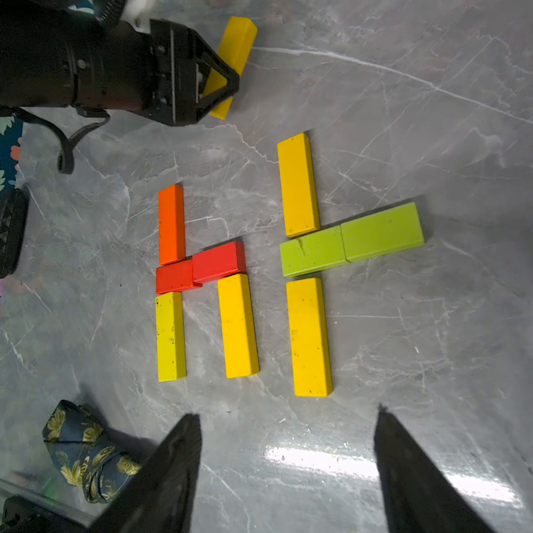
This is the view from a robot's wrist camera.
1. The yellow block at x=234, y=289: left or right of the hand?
left
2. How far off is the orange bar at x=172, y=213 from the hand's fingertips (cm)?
30.6
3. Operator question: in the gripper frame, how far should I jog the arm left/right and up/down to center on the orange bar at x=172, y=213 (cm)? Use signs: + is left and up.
12.8, -2.5
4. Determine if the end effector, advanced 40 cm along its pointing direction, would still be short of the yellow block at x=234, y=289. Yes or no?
No
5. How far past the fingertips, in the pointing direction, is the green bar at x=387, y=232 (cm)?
15.5
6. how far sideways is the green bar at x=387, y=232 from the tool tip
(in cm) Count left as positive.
-8.4
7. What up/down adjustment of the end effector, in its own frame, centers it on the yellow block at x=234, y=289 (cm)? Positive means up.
-6.8
